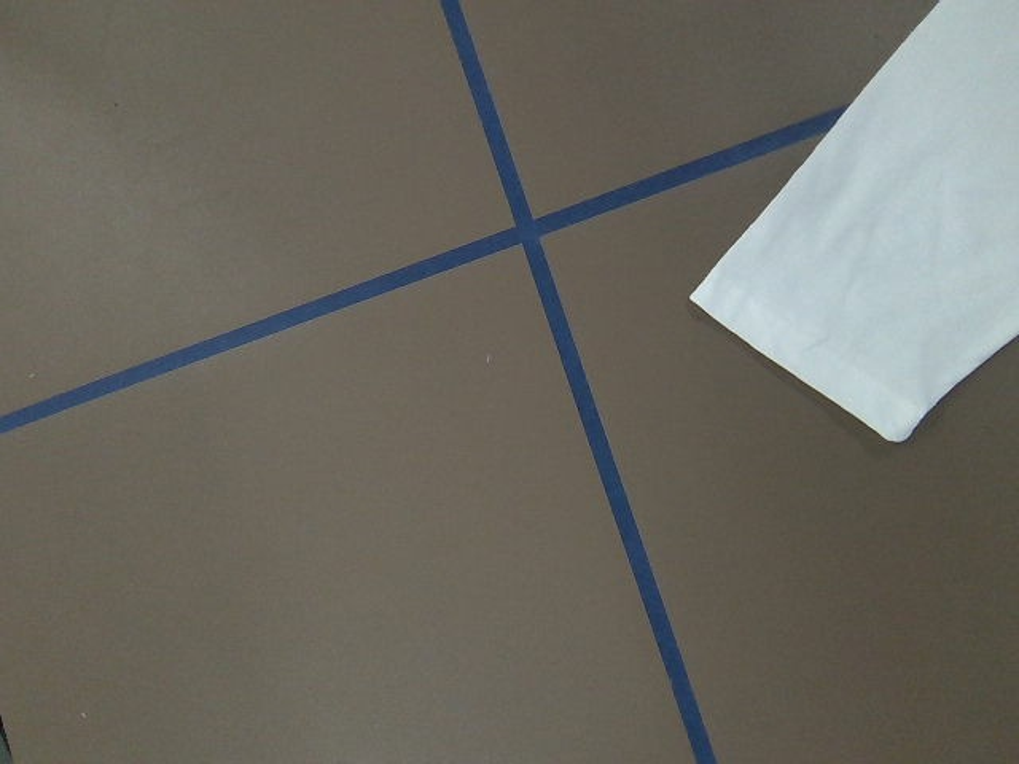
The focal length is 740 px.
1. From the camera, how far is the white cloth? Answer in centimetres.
Depth: 38.0 cm.
